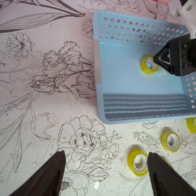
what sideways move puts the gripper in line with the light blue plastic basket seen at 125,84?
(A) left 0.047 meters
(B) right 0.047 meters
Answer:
B
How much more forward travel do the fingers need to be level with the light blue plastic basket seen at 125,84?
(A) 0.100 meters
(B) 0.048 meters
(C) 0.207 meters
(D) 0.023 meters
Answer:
C
